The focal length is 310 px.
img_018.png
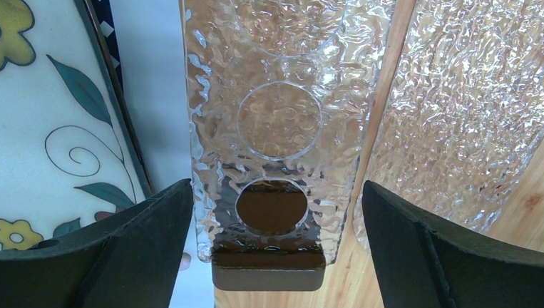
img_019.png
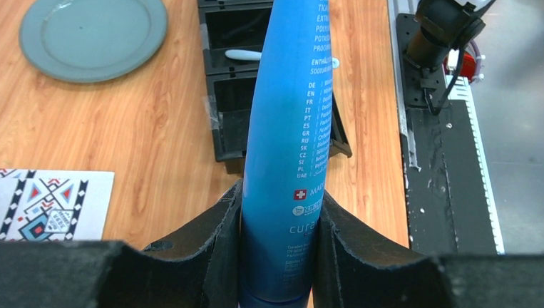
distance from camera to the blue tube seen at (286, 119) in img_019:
8.0cm.
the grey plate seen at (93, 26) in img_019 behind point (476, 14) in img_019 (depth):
12.5cm.
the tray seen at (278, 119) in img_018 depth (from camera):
12.4cm.
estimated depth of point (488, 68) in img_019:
52.8cm.
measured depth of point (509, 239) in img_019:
41.1cm.
